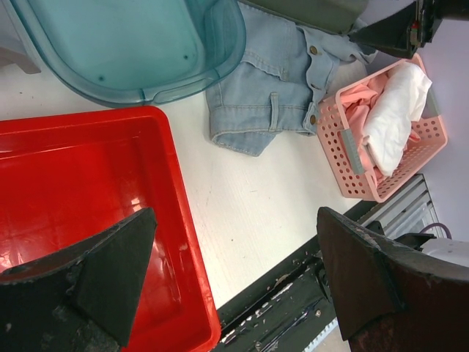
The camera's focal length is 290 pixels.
1. gripper has to go right for the denim located at (272, 93)?
yes
2. How far forward until the jaws are level with the denim located at (272, 93)? Report lengths in m. Tell me briefly.
The axial distance from the jaws to the denim located at (272, 93) is 0.303 metres.
